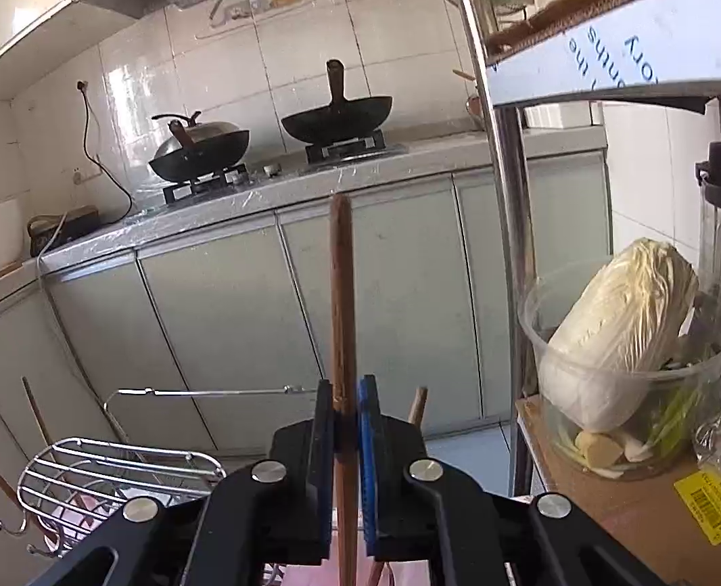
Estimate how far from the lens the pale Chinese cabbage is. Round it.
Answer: Approximately 13 inches.
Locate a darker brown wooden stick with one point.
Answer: (x=343, y=324)
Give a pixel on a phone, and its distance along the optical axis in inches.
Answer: The camera can't see the phone from here.
